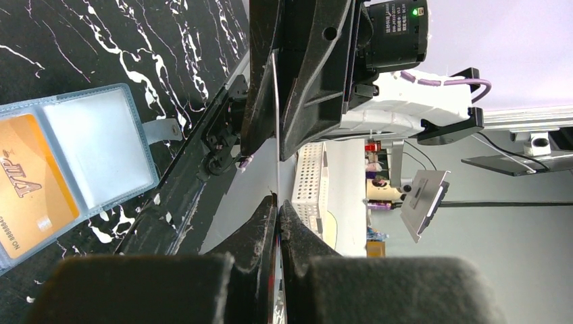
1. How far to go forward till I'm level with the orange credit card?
0.024 m
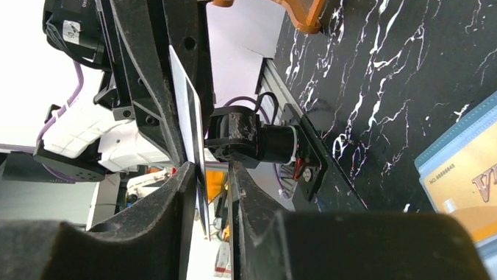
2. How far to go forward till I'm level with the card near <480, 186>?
0.015 m
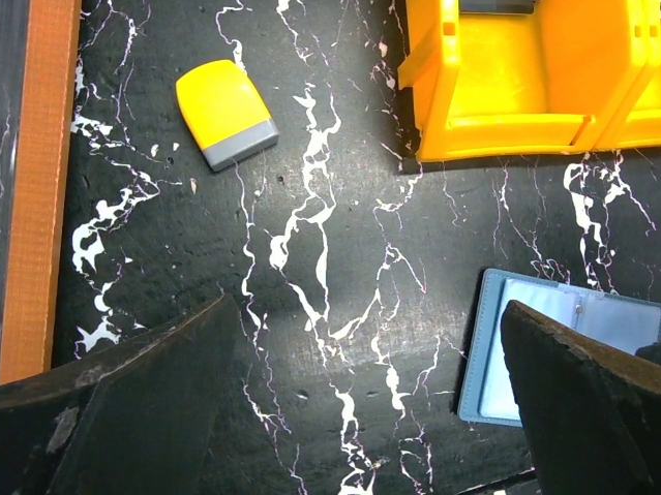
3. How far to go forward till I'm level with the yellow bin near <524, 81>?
0.209 m
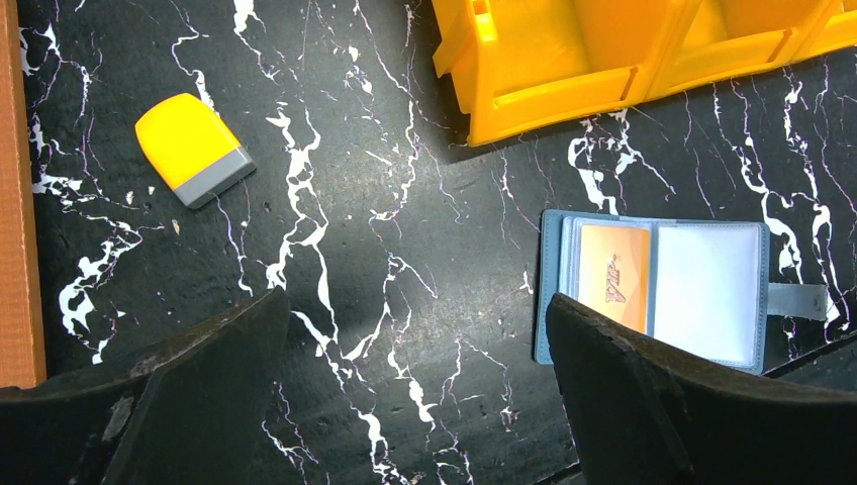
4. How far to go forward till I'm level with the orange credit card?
0.105 m
